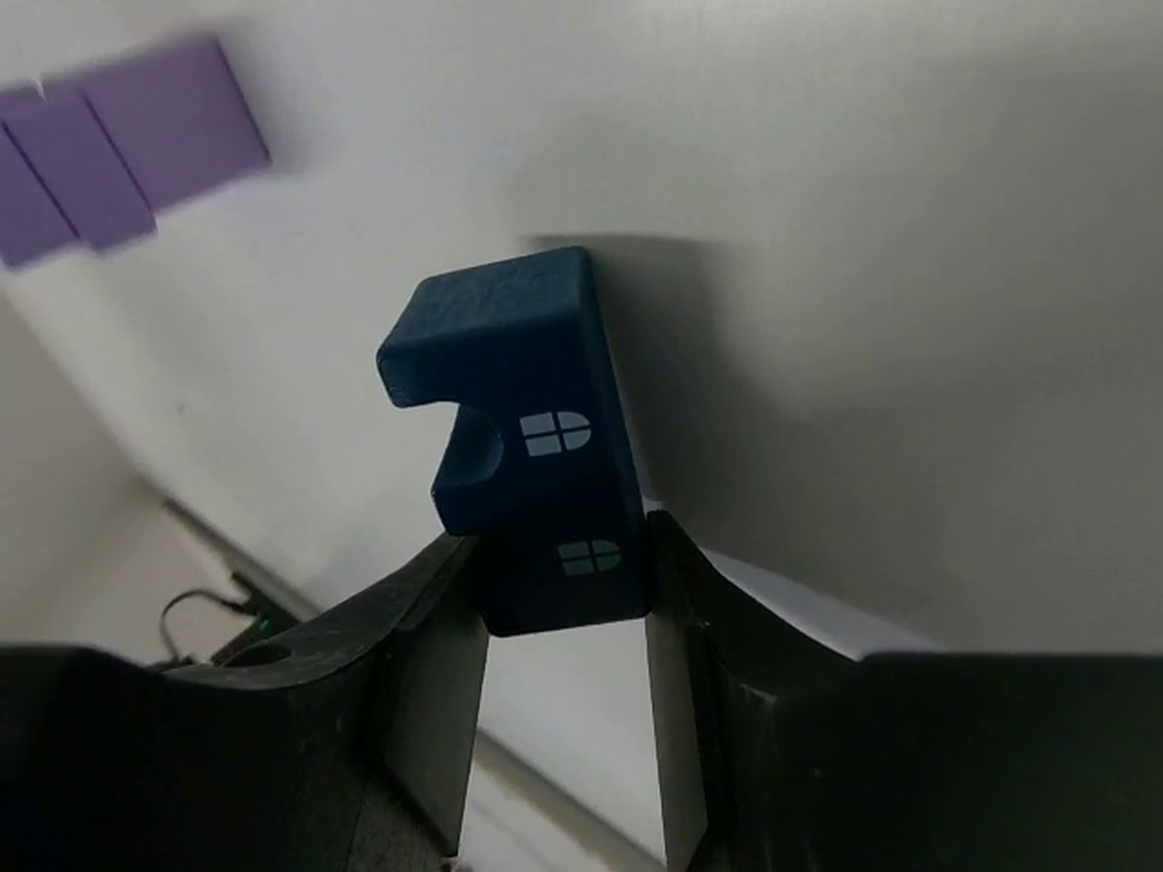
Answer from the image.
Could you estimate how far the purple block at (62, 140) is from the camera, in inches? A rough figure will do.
6 inches

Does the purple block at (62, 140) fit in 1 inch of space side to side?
Yes

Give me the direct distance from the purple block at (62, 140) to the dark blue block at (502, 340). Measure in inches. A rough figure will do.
4 inches

